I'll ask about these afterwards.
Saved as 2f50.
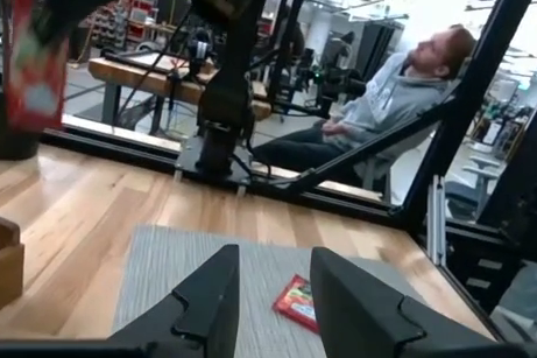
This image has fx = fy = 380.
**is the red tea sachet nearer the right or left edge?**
left

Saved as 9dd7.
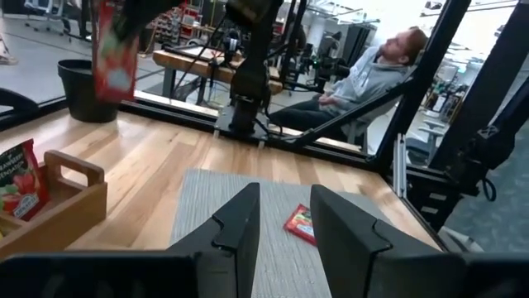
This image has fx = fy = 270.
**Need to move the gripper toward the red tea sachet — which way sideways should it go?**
left

